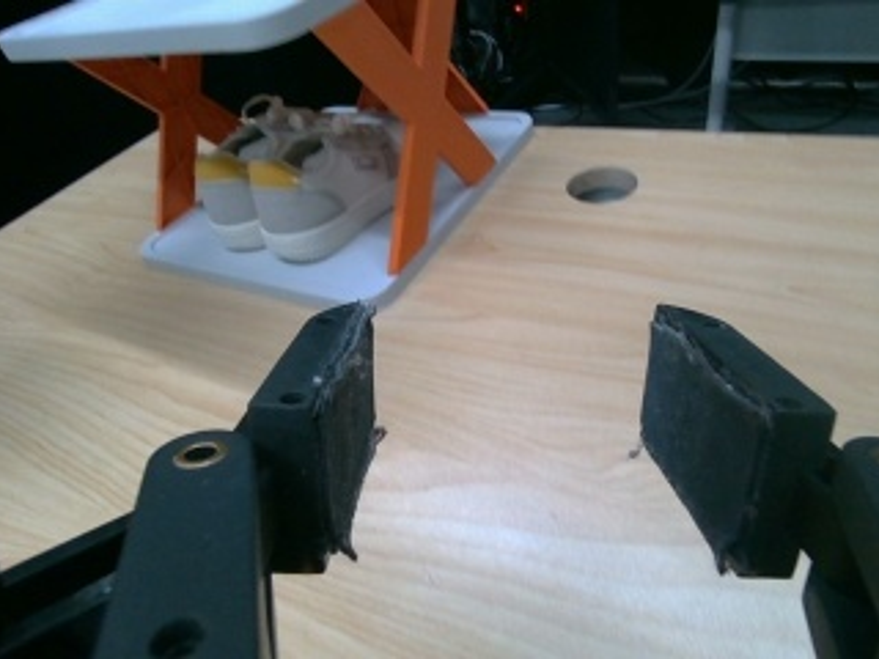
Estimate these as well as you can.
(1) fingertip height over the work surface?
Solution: 5.8 inches
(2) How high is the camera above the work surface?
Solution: 9.0 inches
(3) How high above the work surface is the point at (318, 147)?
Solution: 2.8 inches
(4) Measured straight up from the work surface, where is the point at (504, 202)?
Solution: 0.0 inches
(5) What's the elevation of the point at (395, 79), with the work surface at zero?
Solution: 4.5 inches
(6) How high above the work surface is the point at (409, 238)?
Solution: 1.0 inches
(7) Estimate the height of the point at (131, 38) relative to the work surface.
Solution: 6.6 inches
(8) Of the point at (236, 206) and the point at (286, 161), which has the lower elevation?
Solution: the point at (236, 206)
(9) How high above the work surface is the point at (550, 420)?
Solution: 0.0 inches
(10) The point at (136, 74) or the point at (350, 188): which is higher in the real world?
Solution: the point at (136, 74)
